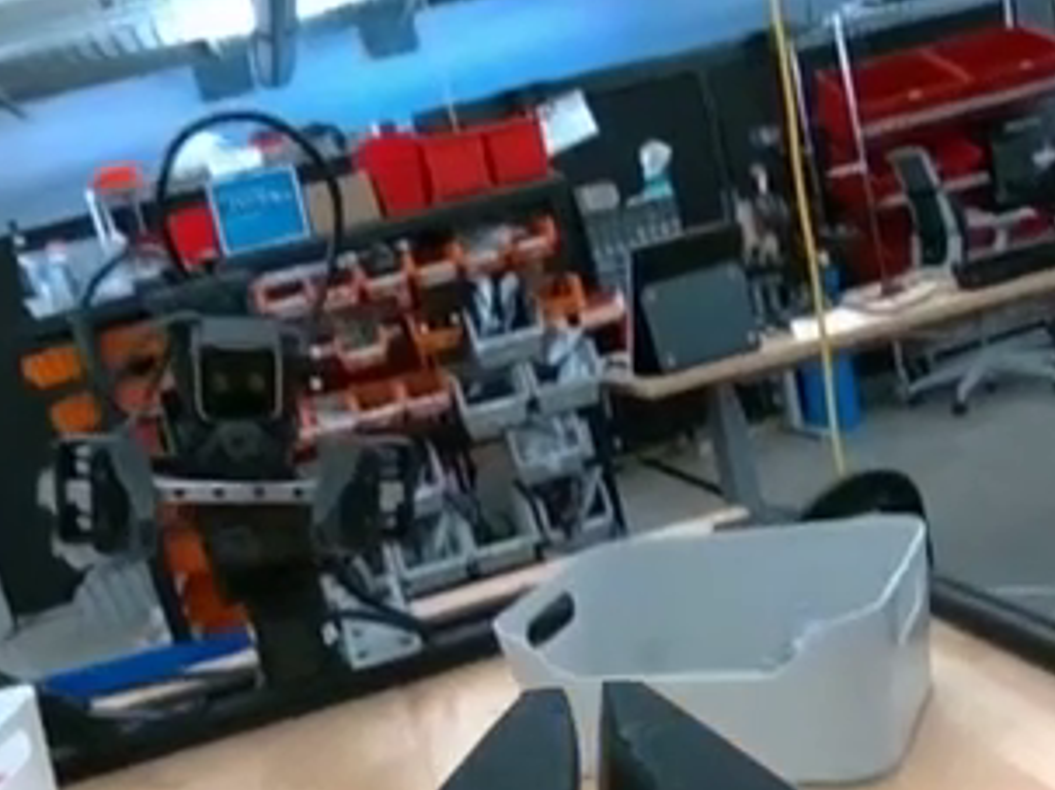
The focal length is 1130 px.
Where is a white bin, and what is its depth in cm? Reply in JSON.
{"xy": [760, 621], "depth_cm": 62.7}
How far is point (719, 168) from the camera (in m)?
4.742
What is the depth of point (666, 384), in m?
2.286
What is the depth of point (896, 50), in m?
4.940
